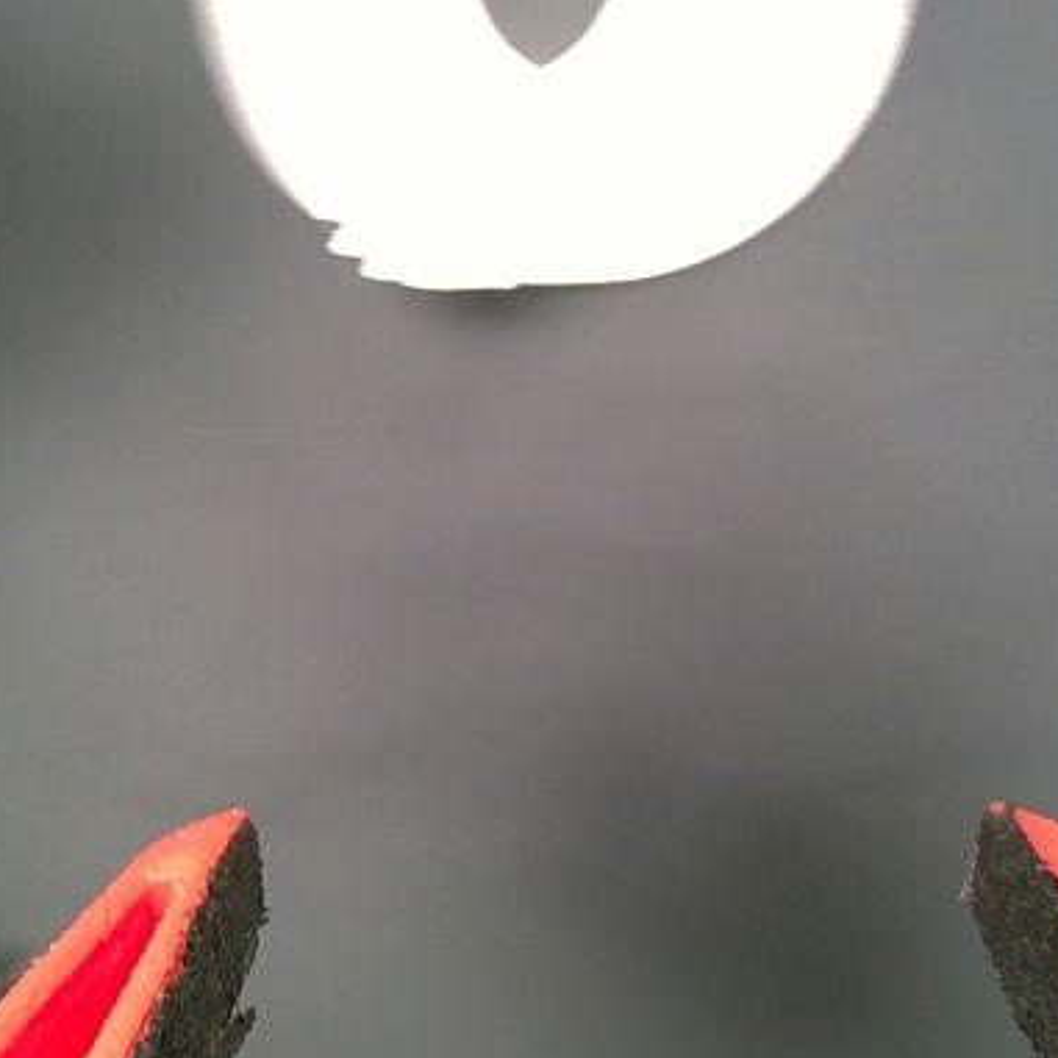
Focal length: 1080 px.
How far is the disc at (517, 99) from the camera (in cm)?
24.0
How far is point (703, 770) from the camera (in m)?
0.26
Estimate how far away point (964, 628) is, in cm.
24.4
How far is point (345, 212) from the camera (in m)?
0.24
